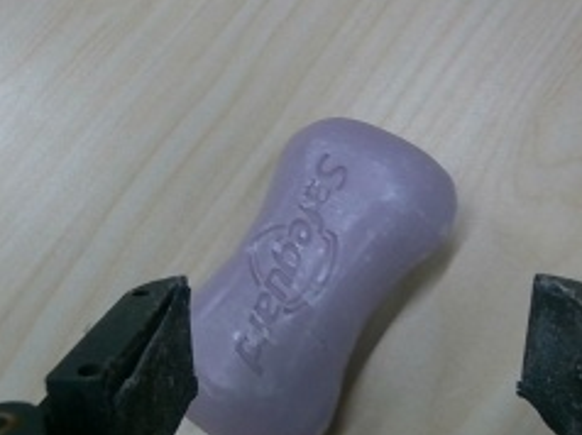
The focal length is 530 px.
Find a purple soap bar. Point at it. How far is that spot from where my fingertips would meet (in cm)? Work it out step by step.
Where the fingertips would meet: pixel (363, 306), depth ≈ 11.4 cm
Purple soap bar: pixel (326, 292), depth ≈ 13.1 cm
Ahead = object depth − fingertip depth = 13.1 − 11.4 = 1.7 cm
Right of the fingertips ≈ -0.8 cm
Down from the fingertips ≈ -0.2 cm
Distance = √(ahead² + right² + down²) = √(1.7² + (-0.8)² + (-0.2)²) = 1.9 cm
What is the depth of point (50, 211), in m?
0.18
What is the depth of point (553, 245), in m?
0.15
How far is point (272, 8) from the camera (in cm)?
19.3
